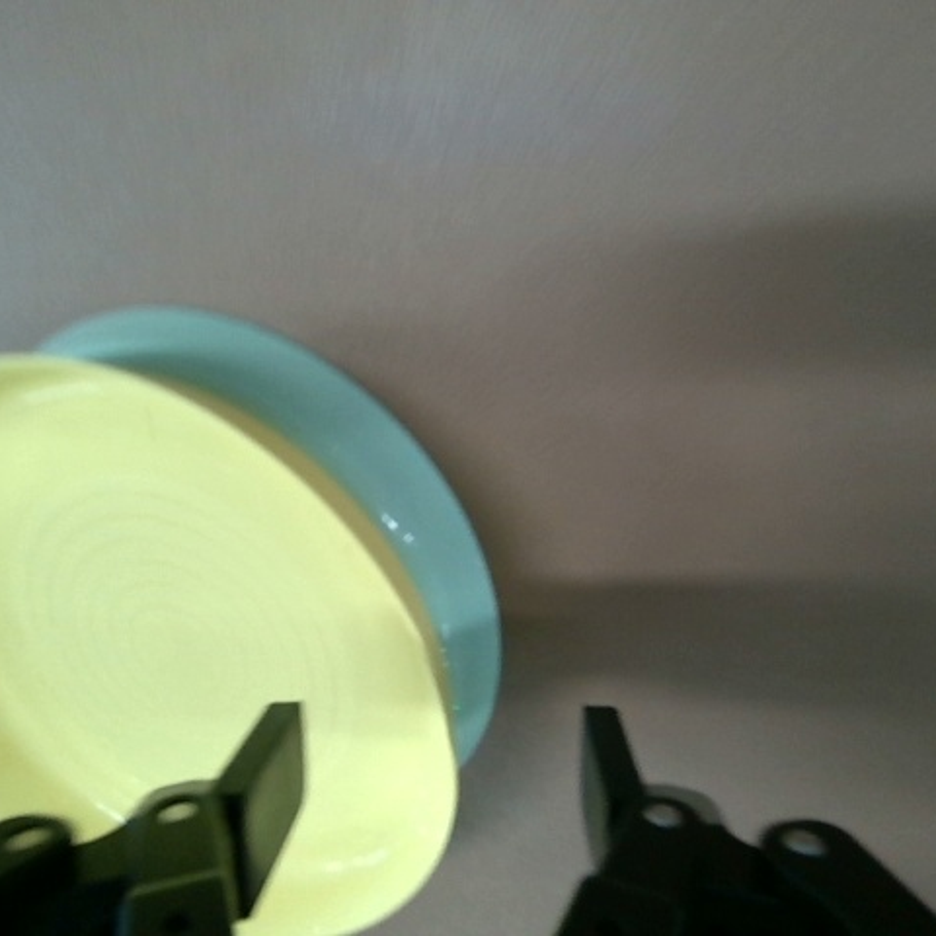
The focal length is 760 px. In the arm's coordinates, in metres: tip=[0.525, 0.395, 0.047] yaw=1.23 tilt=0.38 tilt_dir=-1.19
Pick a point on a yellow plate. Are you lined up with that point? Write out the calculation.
Yellow plate: pixel (110, 576)
Spot straight below the gripper: (501, 639)
Error right in the picture ~ -0.113 m
Error up in the picture ~ 0.009 m
Picture right, in the arm's axes = (cos(yaw), sin(yaw)) = (cos(1.23), sin(1.23)) = (0.334, 0.942)
Picture up, in the arm's axes = (-sin(yaw), cos(yaw)) = (-0.942, 0.334)
Move = error right * picture right + error up * picture up = -0.113 * (0.334, 0.942) + 0.009 * (-0.942, 0.334) = (-0.046, -0.103) m
Goal = tip + move = (0.525, 0.395) + (-0.046, -0.103) = (0.479, 0.292) m
Length of the move = sqrt((-0.046)**2 + (-0.103)**2) = 0.113 m
Lined up (within 0.02 m)? 0.113 >= 0.02, so no
